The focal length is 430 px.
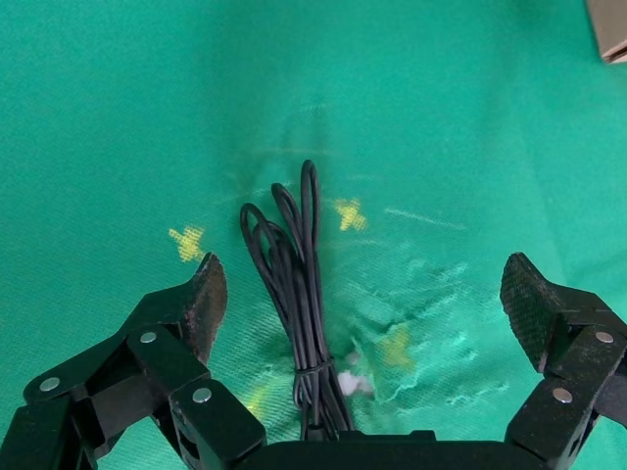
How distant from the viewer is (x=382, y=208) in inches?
7.06

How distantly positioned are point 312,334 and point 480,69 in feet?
0.466

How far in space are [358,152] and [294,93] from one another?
0.116 feet

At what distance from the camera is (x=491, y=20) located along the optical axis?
19.7cm

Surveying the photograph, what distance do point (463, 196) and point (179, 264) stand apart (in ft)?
0.404

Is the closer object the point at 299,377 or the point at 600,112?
the point at 299,377

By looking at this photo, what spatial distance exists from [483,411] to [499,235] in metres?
0.078

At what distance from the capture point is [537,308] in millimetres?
120

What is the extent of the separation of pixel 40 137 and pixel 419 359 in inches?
6.66

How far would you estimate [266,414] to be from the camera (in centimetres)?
16.7

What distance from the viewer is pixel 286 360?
6.68 inches

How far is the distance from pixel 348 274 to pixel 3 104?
0.141m

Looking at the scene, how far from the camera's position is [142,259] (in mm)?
163

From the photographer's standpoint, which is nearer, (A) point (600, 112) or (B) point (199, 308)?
(B) point (199, 308)

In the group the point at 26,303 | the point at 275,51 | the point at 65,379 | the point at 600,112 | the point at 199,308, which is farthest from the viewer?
the point at 600,112

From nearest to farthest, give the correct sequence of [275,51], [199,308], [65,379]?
[65,379] < [199,308] < [275,51]

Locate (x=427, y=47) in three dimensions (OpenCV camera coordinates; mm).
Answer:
(51, -84, 190)

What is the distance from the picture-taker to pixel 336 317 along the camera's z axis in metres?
0.173

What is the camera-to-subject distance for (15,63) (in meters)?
0.158

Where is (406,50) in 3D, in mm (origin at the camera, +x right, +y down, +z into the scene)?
(41, -82, 188)

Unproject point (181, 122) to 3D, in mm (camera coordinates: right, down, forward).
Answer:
(-51, -43, 168)

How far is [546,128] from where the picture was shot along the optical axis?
19.8 centimetres

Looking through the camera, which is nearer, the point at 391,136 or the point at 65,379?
the point at 65,379
